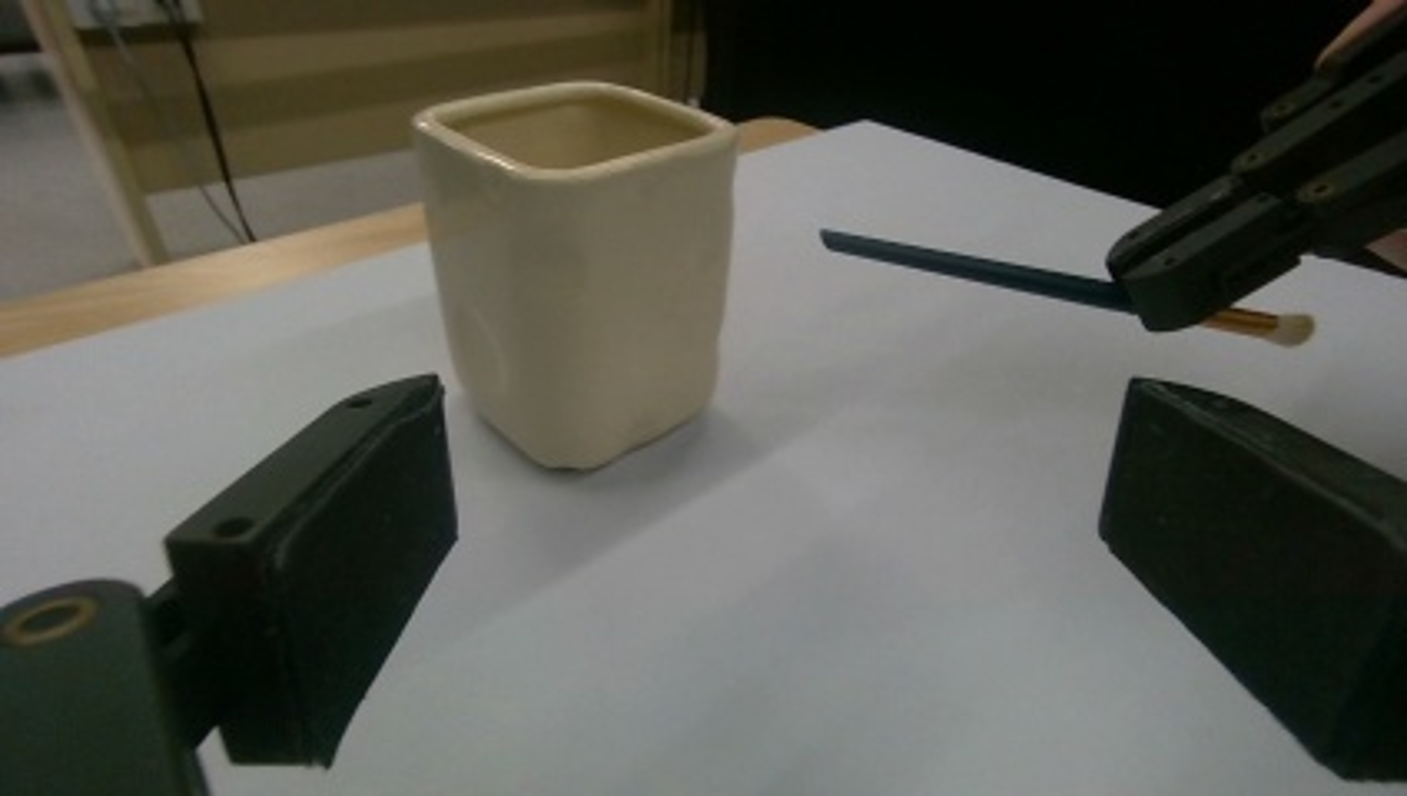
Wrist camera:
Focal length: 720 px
Tap the paintbrush near [1282, 330] on its side nearest the cup near [539, 306]. Does it scoot left or right as the camera sees it?
right
Sweeping across the image from its left edge, which of the cup near [539, 306] or the paintbrush near [1282, 330] would the gripper draw level with first?
the cup
